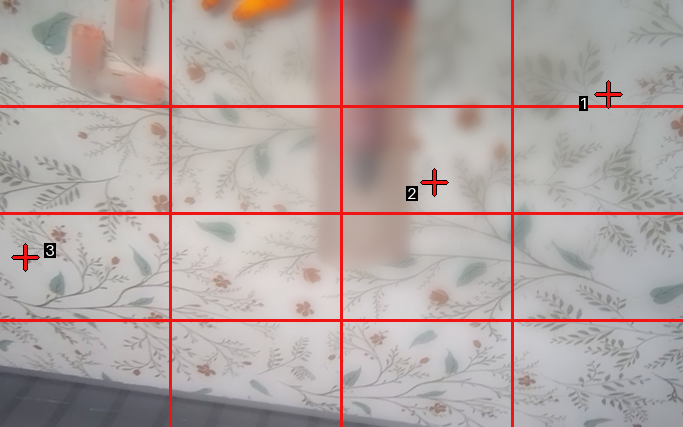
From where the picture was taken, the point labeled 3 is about 386 millimetres away.
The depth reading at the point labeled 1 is 224 millimetres.
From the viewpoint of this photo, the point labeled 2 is 276 millimetres away.
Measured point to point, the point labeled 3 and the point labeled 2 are 362 millimetres apart.
